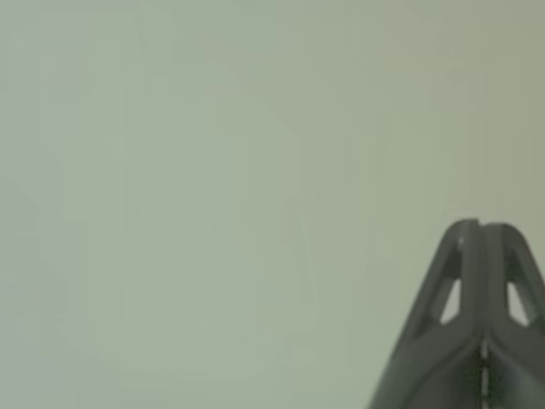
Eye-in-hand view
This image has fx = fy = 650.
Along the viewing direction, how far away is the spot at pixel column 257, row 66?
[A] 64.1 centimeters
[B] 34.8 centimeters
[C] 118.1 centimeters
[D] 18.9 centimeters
[A]
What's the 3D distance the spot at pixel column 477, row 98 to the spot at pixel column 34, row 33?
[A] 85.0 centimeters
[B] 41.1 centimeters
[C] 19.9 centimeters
[B]
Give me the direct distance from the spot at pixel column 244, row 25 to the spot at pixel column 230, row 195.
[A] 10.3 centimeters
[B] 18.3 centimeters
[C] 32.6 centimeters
[B]
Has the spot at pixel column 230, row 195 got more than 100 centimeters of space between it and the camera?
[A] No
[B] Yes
[A]
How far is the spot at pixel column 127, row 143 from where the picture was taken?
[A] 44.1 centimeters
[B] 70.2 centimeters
[B]
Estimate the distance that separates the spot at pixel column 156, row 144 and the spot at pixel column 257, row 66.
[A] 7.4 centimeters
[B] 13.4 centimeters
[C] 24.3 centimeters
[B]
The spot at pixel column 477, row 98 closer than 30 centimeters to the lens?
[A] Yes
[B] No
[B]
